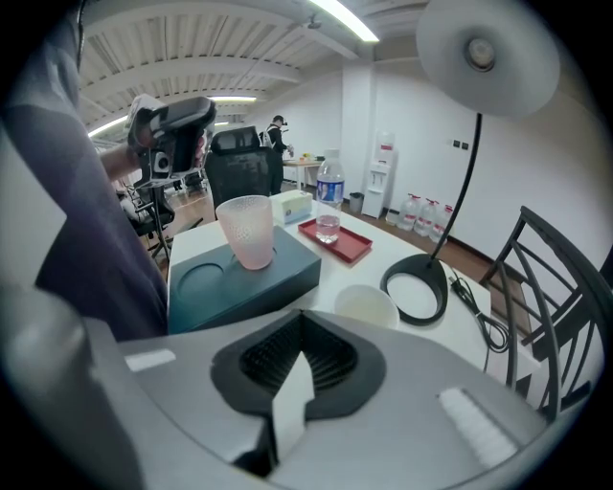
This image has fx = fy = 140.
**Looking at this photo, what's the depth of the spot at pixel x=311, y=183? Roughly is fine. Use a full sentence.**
The spot at pixel x=311, y=183 appears at a camera distance of 3.6 m.

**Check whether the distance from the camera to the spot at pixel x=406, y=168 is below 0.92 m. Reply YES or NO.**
NO.

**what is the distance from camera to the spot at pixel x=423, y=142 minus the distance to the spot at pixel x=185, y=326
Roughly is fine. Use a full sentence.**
From the viewpoint, the spot at pixel x=423, y=142 is farther than the spot at pixel x=185, y=326 by approximately 1.3 m.

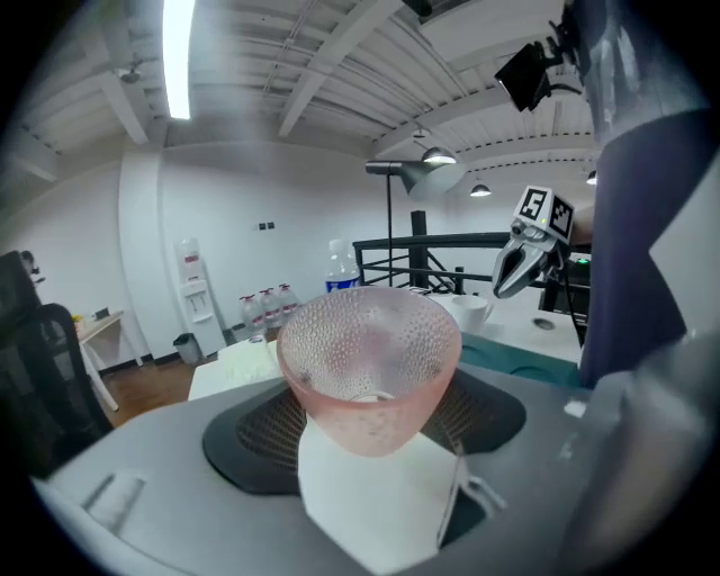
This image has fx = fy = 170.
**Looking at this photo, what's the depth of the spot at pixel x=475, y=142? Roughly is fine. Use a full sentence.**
The spot at pixel x=475, y=142 appears at a camera distance of 2.5 m.

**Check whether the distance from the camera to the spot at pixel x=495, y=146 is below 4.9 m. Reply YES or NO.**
YES.

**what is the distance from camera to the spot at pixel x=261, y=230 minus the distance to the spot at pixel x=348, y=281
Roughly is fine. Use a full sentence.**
From the viewpoint, the spot at pixel x=261, y=230 is farther than the spot at pixel x=348, y=281 by approximately 1.8 m.

